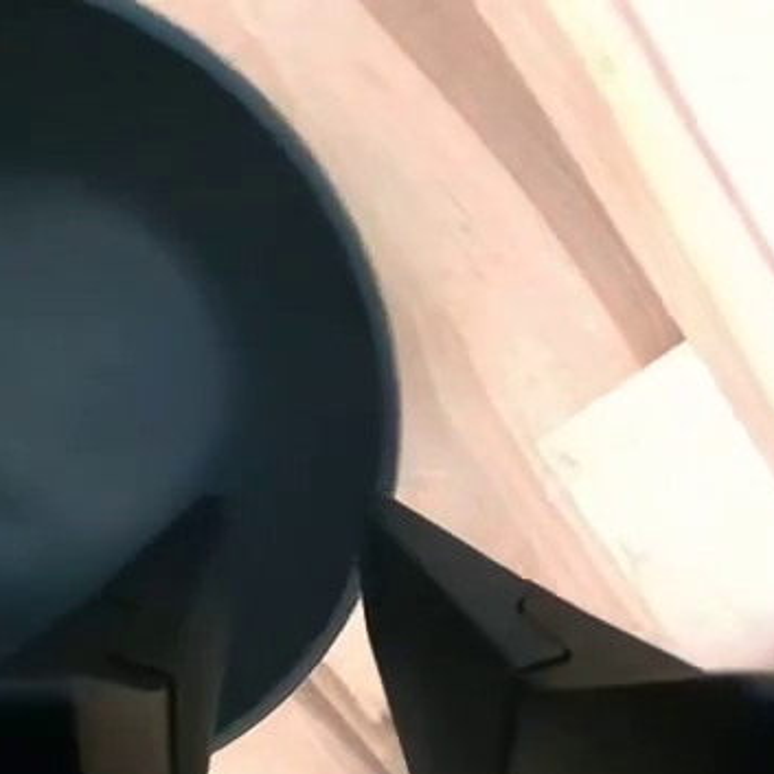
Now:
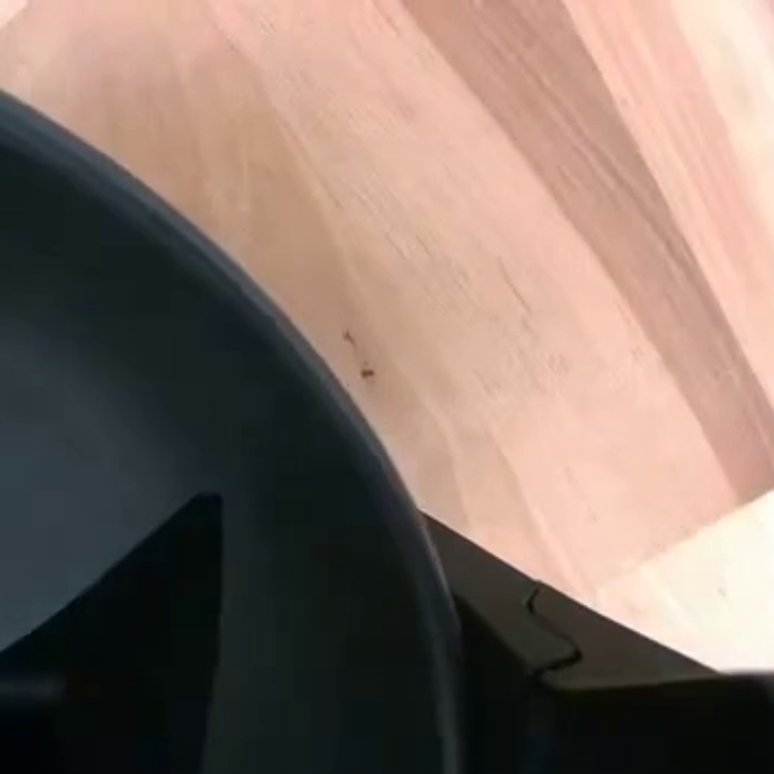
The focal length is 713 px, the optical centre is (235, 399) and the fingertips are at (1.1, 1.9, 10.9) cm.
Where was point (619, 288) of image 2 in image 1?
[533, 202]
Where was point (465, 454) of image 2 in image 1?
[430, 333]
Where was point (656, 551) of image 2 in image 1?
[581, 407]
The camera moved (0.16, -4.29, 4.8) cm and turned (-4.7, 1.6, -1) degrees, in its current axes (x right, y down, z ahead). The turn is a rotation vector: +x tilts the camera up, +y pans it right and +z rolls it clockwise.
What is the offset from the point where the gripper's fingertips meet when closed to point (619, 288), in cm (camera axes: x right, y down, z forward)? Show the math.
Same point in image 1: (533, 202)
Lens distortion: small
Without the rotation = (533, 202) rotated by (4.7, -1.6, 1) degrees = (521, 145)
Parallax in y = 145 - 288 = -143 px
Pixels from centre = 145 - 399 = -254 px
Depth = (focal length × move down - pixels from centre × move ahead) / parallax = (713 × (-4.29) - (-254) × 4.8) / (-143) = (-3058.77 - (-1219.2)) / (-143) = -1839.57 / (-143) = 12.9 cm
Right of the camera = (x - centre x) × depth / focal length = (619 - 235) × 12.9 / 713 = 6.9 cm
Down from the camera = (y - centre y) × depth / focal length = (288 - 399) × 12.9 / 713 = -2.0 cm
Offset = (right, down, depth) - fingertips = (6.9, -2.0, 12.9) - (1.1, 1.9, 10.9) = (5.8, -3.9, 2.0) cm
Between the fingers? no
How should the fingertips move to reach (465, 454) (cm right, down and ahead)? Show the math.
Same point in image 1: (430, 333)
Lens distortion: small
Without the rotation = (430, 333) rotated by (4.7, -1.6, 1) degrees = (412, 277)
Parallax in y = 277 - 454 = -177 px
Pixels from centre = 277 - 399 = -122 px
Depth = (focal length × move down - pixels from centre × move ahead) / parallax = (713 × (-4.29) - (-122) × 4.8) / (-177) = (-3058.77 - (-585.6)) / (-177) = -2473.17 / (-177) = 14.0 cm
Right of the camera = (x - centre x) × depth / focal length = (465 - 235) × 14.0 / 713 = 4.5 cm
Down from the camera = (y - centre y) × depth / focal length = (454 - 399) × 14.0 / 713 = 1.1 cm
Offset = (right, down, depth) - fingertips = (4.5, 1.1, 14.0) - (1.1, 1.9, 10.9) = (3.4, -0.8, 3.1) cm
Between the fingers? no
